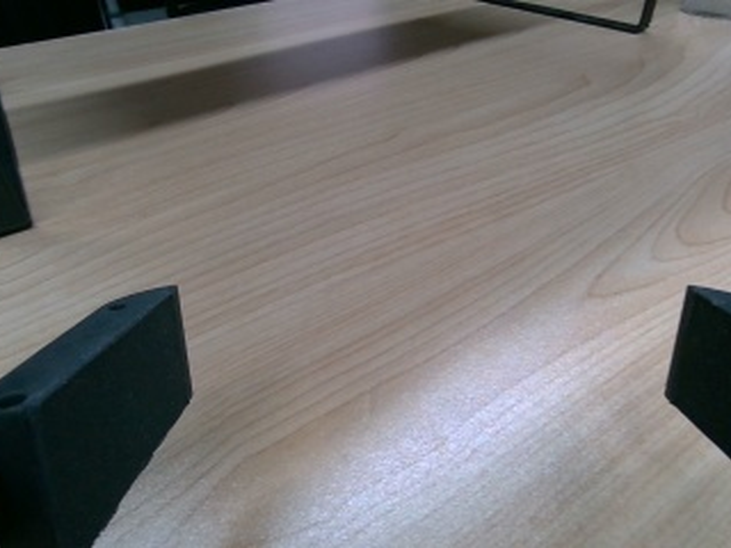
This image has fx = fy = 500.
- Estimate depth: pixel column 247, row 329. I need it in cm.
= 16.1
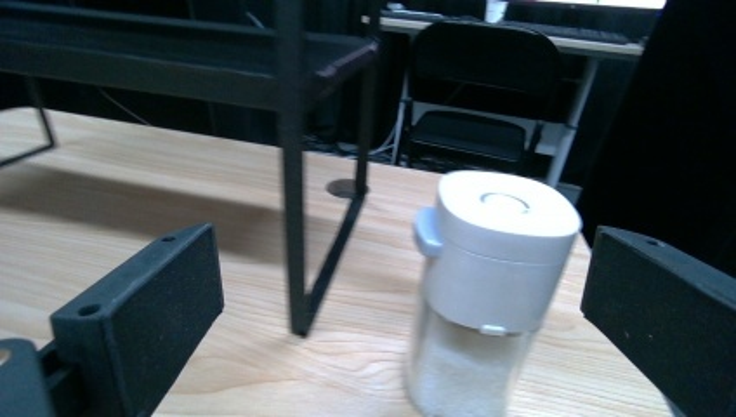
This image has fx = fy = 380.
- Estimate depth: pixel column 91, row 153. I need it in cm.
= 41.3
